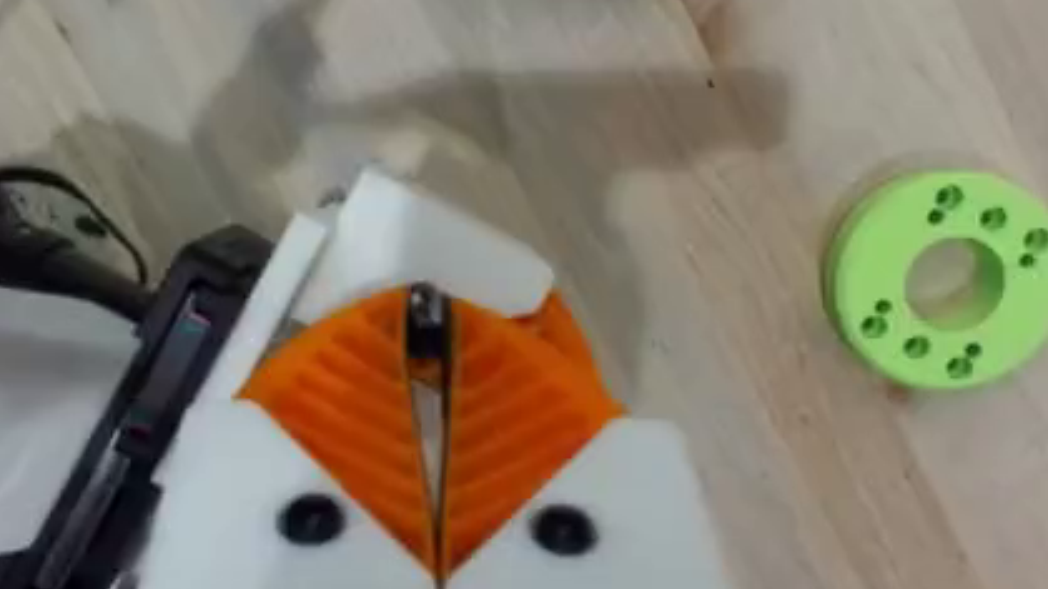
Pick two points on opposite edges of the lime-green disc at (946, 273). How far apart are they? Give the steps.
Actual span ≈ 8.7 cm
Opposite edges: (946, 171), (946, 387)
Span in the image = 387 - 171 = 216 px
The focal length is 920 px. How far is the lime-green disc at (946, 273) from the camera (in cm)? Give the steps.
Depth = focal length · actual span / span in the image = 920 · 8.7 / 216 = 37.1 cm
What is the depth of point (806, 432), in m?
0.398
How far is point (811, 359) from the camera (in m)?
0.393
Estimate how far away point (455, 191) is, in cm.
39.2
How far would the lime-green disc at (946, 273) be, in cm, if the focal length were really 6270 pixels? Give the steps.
Depth = focal length · actual span / span in the image = 6270 · 8.7 / 216 = 252.5 cm
